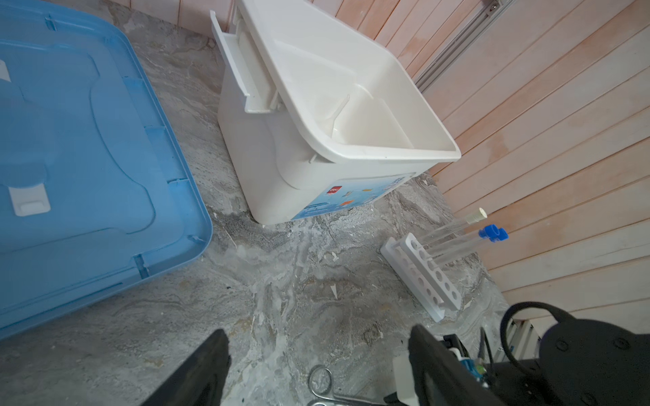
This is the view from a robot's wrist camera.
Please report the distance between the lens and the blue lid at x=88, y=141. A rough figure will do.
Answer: 23 centimeters
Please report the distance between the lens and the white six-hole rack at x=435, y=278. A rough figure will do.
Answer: 39 centimeters
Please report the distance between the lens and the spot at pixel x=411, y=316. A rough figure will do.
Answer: 38 centimeters
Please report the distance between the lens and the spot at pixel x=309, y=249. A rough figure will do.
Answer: 33 centimeters
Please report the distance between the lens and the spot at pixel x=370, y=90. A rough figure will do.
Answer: 46 centimeters
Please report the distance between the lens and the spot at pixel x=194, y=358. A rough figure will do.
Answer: 8 centimeters
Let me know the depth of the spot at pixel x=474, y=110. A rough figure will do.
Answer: 69 centimeters
